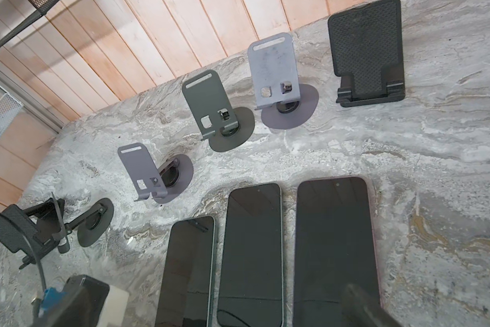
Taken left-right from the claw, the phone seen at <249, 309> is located 3cm right.
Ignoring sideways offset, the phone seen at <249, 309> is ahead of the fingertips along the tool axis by 11cm.
